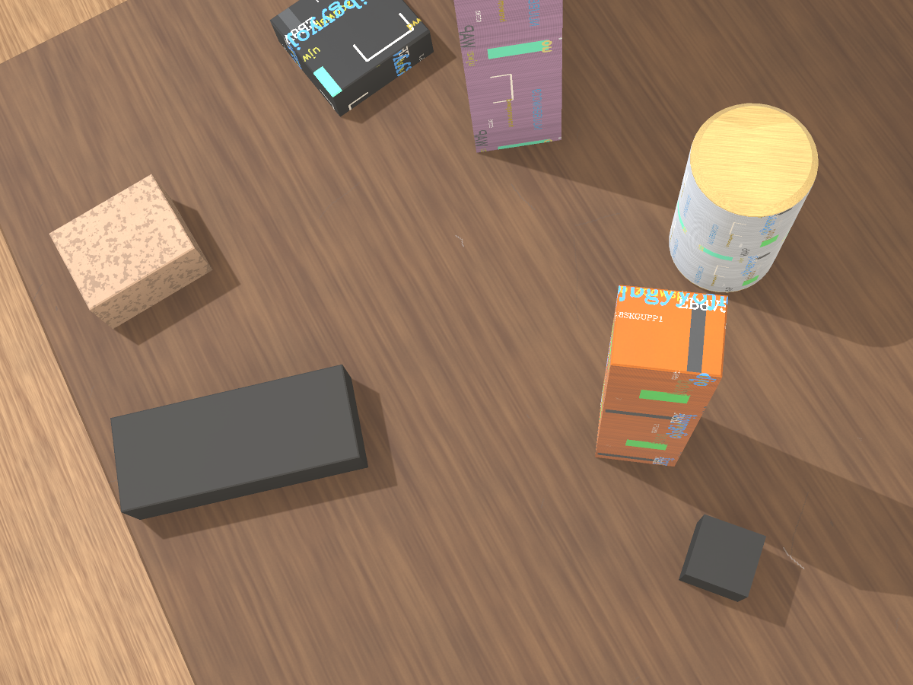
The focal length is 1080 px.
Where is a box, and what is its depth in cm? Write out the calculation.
Location: (659, 372)
Opposite edges: (606, 369), (718, 383)
Size in pixels = sqrt((718 - 606)**2 + (383 - 369)**2) = 113 px
Real size ~ 4.8 cm
Depth = focal length * real size / size in pixels = 1080 * 4.8 / 113 = 45.9 cm
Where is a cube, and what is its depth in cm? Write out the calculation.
Location: (722, 558)
Opposite edges: (689, 547), (755, 569)
Size in pixels = sqrt((755 - 689)**2 + (569 - 547)**2) = 70 px
Real size ~ 3.7 cm
Depth = focal length * real size / size in pixels = 1080 * 3.7 / 70 = 57.1 cm
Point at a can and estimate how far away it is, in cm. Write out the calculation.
Location: (740, 195)
Opposite edges: (684, 170), (792, 224)
Size in pixels = sqrt((792 - 684)**2 + (224 - 170)**2) = 121 px
Real size ~ 6.5 cm
Depth = focal length * real size / size in pixels = 1080 * 6.5 / 121 = 58.0 cm
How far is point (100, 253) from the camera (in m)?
0.68
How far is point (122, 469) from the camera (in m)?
0.64
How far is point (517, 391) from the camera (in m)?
0.67
